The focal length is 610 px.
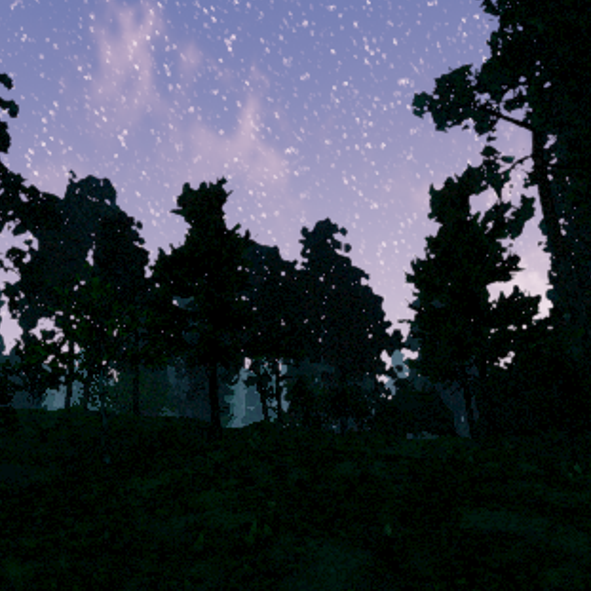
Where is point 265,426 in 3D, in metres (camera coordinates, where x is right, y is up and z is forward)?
(-1.81, -7.99, 35.83)

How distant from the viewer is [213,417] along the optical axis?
30.0m

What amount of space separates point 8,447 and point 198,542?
64.2 feet

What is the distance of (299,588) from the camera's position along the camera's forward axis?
448 inches

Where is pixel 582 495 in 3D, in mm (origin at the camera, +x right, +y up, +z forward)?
(8848, -6203, 18001)

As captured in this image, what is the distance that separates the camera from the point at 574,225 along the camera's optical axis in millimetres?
78469

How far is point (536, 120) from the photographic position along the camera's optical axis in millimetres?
48440

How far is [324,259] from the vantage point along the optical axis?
7367 centimetres

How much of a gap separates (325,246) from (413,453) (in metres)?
49.6

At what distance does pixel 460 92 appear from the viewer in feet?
214

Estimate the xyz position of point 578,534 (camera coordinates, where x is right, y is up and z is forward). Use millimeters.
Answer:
(7402, -6297, 15159)

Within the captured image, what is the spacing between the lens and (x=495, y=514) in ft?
51.7

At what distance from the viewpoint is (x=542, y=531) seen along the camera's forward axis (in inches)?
597

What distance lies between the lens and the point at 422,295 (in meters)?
37.4
